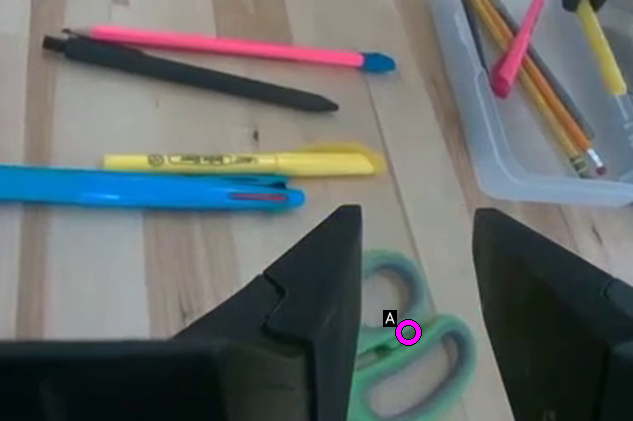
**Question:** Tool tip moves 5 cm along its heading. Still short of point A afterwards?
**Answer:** yes

